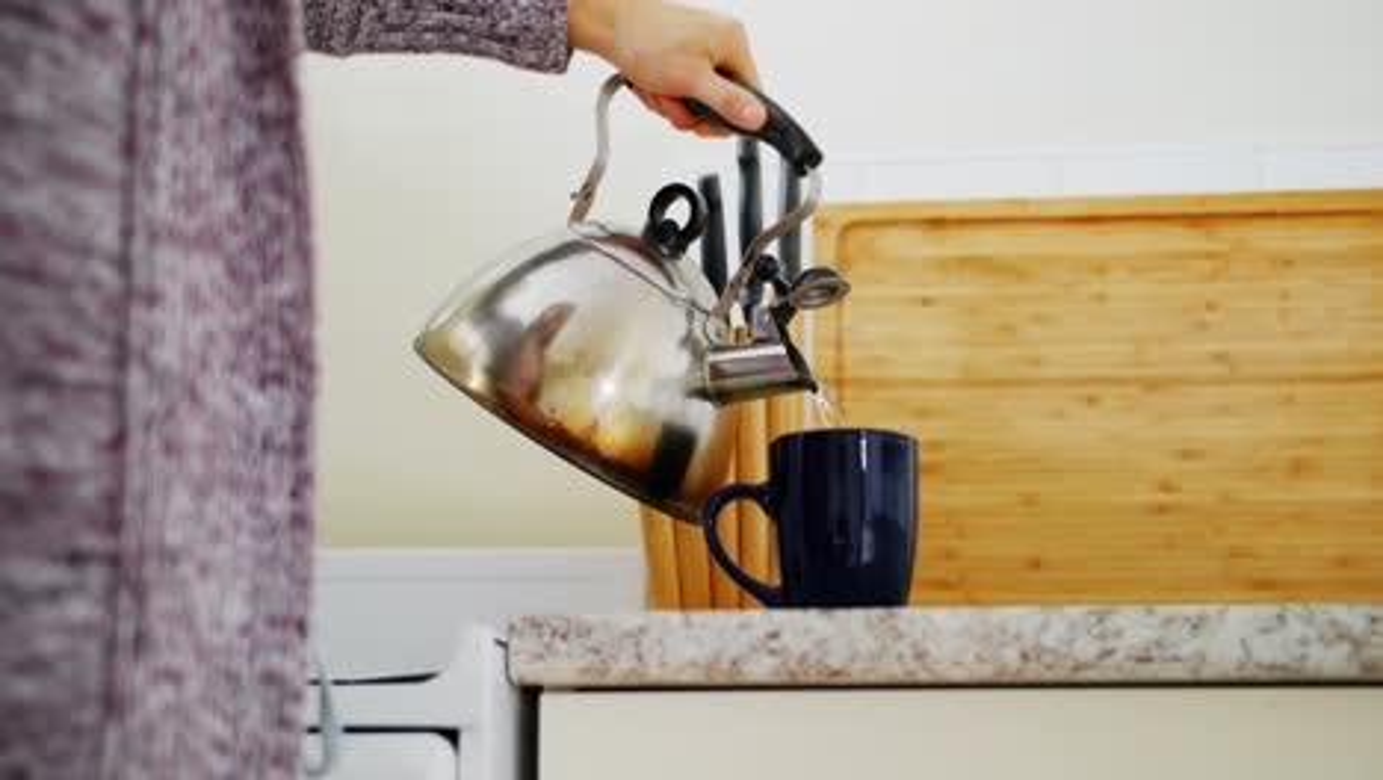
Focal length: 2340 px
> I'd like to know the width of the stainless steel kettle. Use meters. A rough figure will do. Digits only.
0.2
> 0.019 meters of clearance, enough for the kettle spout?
no
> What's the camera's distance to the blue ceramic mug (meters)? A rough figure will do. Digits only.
1.3
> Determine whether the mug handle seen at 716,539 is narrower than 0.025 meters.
no
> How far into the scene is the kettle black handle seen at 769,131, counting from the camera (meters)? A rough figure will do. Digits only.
1.3
